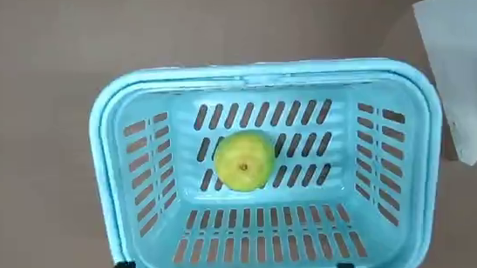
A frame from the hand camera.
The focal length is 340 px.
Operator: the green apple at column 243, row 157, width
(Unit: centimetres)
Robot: Somewhere near 7.7 cm.
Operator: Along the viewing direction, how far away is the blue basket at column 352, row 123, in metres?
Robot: Somewhere near 0.478 m.
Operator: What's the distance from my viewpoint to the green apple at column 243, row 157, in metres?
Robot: I'd estimate 0.429 m.
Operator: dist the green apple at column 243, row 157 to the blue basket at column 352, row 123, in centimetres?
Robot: It's about 16.7 cm.
